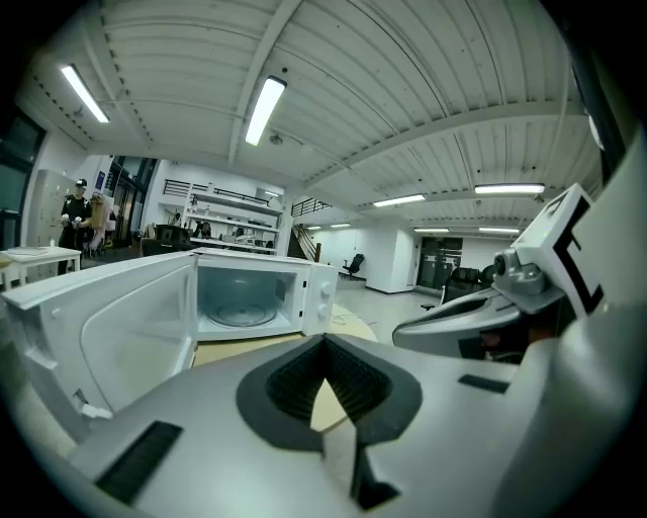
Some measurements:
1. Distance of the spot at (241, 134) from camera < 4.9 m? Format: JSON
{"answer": true}
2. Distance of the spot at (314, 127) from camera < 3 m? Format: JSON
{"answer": true}
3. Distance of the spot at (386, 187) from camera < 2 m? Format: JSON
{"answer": false}
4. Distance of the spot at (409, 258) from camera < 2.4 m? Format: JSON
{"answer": false}
